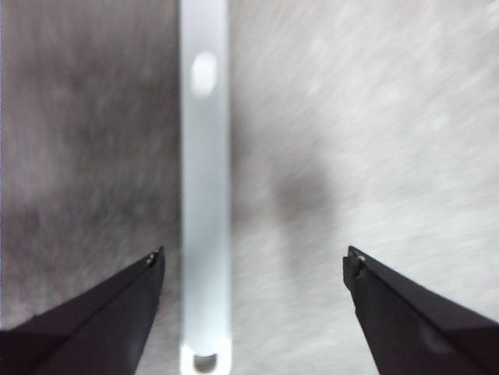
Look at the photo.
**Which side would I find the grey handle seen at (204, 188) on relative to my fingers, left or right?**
left

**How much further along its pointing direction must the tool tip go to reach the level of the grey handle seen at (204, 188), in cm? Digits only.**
3.3

